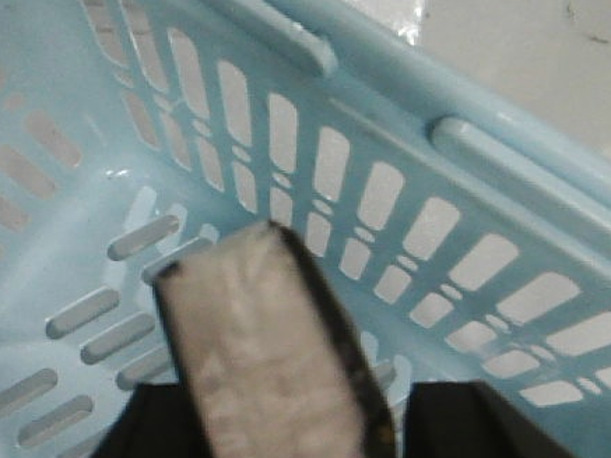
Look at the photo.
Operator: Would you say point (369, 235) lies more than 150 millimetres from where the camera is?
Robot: Yes.
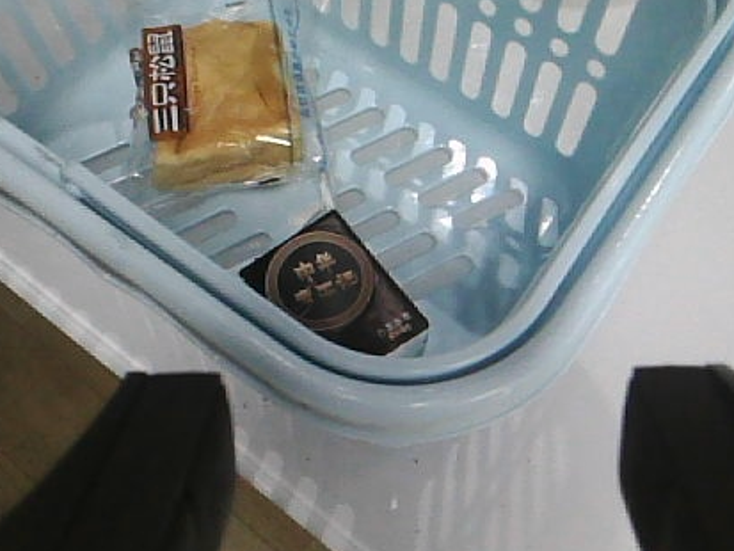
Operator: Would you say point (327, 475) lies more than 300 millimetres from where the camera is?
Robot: Yes.
